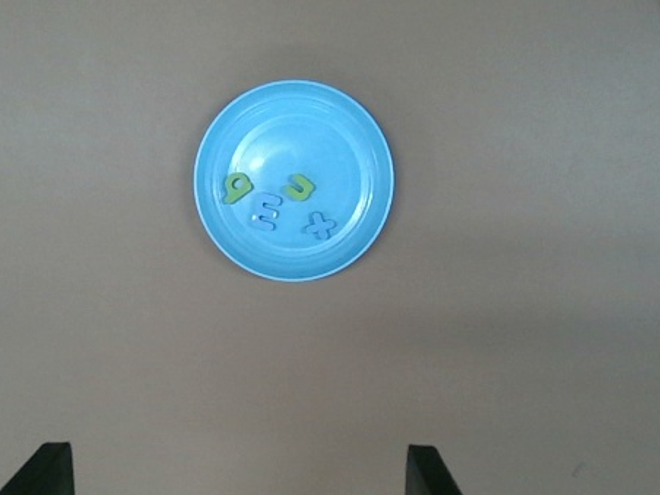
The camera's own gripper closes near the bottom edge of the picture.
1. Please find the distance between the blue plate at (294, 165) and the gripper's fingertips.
around 44.8 centimetres
